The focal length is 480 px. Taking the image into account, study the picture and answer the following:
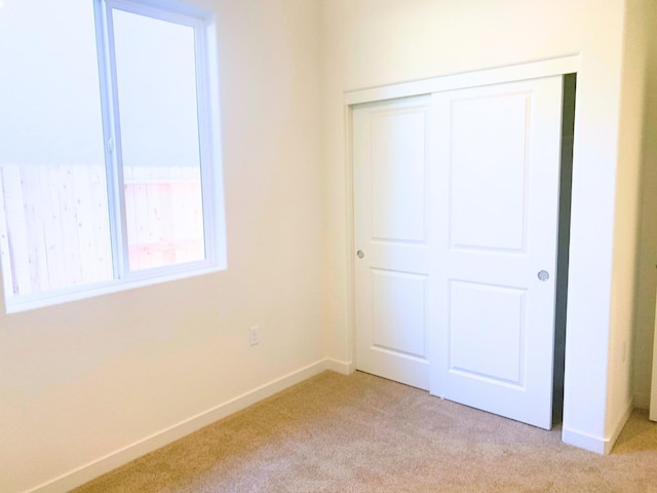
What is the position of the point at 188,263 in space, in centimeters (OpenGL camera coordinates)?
(-84, -10, -291)

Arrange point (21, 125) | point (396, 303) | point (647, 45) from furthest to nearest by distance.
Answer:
1. point (396, 303)
2. point (647, 45)
3. point (21, 125)

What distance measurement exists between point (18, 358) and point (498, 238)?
2.52 meters

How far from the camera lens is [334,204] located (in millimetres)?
3553

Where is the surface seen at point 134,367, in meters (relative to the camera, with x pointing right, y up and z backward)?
(-1.02, -0.64, -2.54)

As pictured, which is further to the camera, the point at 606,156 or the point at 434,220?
the point at 434,220

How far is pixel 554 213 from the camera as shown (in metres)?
2.61

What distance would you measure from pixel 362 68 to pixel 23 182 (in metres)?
2.15

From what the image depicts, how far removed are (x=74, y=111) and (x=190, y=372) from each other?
5.03ft

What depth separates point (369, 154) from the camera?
11.1 feet

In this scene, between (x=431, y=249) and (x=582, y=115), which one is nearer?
(x=582, y=115)

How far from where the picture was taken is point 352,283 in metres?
3.59

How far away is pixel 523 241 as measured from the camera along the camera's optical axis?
2742mm

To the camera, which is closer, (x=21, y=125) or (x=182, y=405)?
(x=21, y=125)

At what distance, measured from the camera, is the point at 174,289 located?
270 cm

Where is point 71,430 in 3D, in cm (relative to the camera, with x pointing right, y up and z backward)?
(-122, -88, -230)

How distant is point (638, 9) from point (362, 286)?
7.50 ft

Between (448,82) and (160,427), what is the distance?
259 cm

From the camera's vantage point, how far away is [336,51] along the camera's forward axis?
11.2ft

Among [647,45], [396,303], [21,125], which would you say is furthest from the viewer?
[396,303]

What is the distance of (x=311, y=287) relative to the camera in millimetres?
3586

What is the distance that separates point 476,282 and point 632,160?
1.06m

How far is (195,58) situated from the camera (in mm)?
2885
